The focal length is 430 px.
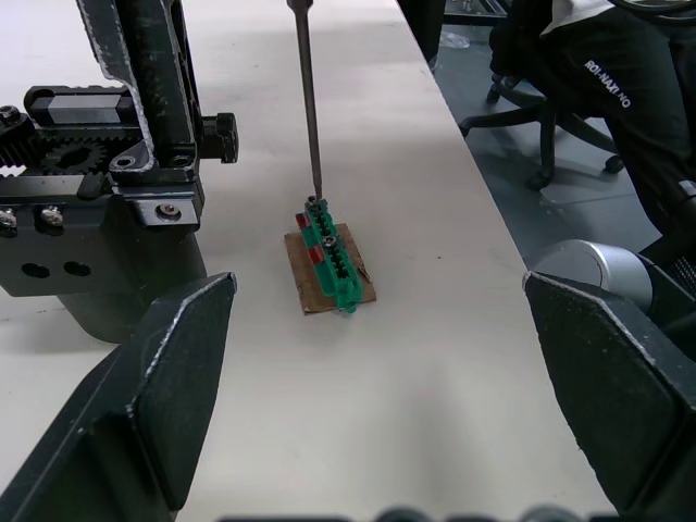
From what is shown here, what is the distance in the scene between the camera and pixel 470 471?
4.78 inches

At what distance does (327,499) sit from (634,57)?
1106 mm

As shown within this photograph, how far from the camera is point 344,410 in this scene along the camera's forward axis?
0.433 feet

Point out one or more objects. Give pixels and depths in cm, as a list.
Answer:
- green block (330, 261): 15.4 cm

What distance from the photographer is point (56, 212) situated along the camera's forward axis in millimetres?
95

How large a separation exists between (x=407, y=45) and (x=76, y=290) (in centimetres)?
27.7

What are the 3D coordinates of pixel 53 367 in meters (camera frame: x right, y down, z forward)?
(-0.095, 0.036, 0.138)

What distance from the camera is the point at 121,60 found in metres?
0.09

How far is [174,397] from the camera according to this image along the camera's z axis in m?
0.07

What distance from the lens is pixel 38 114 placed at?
0.12 meters

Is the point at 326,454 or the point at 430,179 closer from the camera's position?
the point at 326,454

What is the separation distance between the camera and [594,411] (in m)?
0.07

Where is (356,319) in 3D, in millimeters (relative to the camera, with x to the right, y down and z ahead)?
(4, 22, 154)

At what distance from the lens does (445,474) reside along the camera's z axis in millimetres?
121

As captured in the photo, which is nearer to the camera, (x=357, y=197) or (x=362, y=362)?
(x=362, y=362)

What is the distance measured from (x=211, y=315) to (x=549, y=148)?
4.348 feet

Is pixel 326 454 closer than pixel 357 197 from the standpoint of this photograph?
Yes

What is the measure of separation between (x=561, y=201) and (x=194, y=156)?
1260 mm
